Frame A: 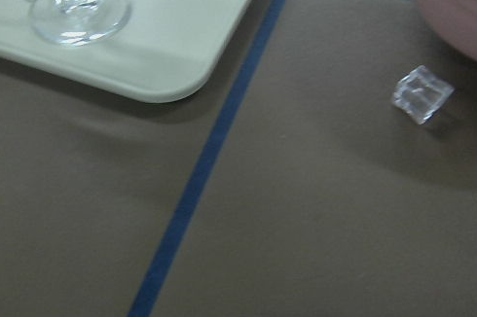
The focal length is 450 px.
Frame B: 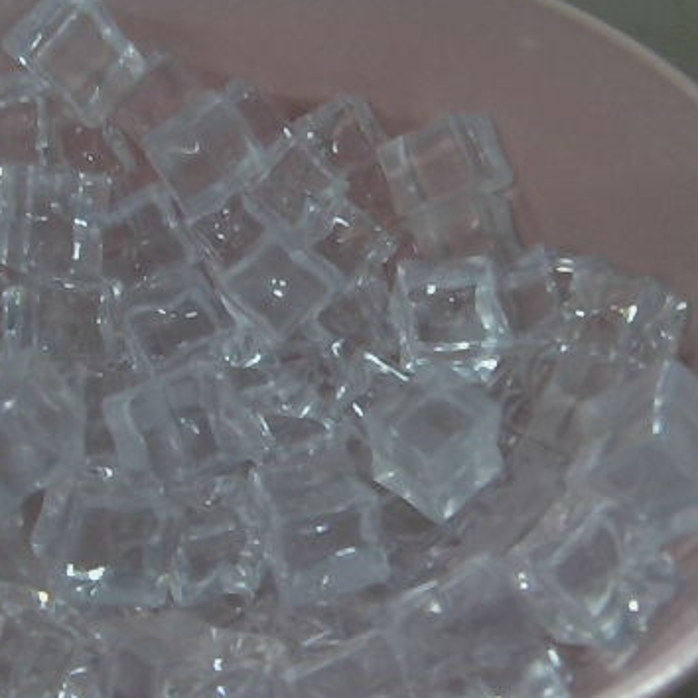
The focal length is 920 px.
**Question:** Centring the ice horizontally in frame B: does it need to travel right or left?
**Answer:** right

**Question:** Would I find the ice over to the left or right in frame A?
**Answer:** right

